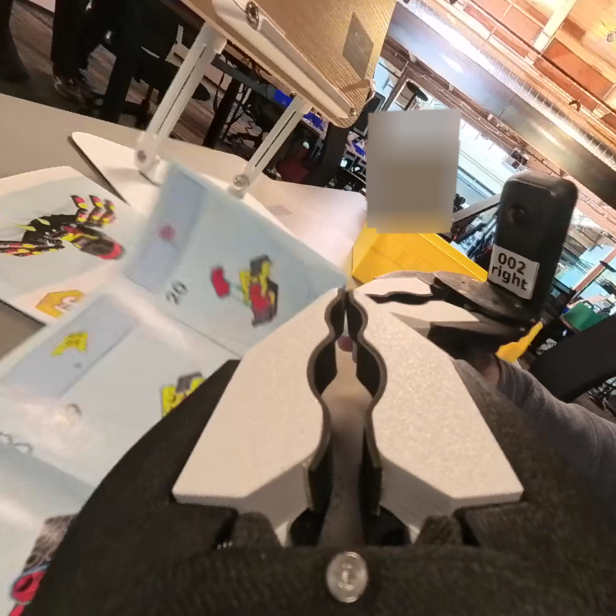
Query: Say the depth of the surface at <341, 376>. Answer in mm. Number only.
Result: 285
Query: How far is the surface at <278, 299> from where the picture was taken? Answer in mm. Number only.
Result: 172
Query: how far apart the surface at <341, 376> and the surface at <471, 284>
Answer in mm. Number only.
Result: 123
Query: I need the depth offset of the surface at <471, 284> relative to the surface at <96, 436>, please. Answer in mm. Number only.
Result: 122
